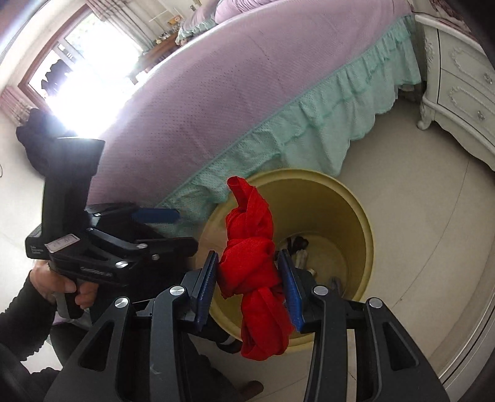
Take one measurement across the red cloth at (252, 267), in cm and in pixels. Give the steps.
Real size ~ 3.3 cm
Edge pixels: (218, 274), (274, 263)
Size in pixels = sqrt((274 - 218)**2 + (274 - 263)**2) = 57 px
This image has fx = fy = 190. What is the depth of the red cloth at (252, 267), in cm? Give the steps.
Depth = focal length * real size / size in pixels = 190 * 3.3 / 57 = 11.0 cm
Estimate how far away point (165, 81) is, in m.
0.204
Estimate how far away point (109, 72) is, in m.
1.572
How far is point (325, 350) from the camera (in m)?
0.045
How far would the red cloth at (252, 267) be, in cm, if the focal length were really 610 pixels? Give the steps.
Depth = focal length * real size / size in pixels = 610 * 3.3 / 57 = 35.3 cm
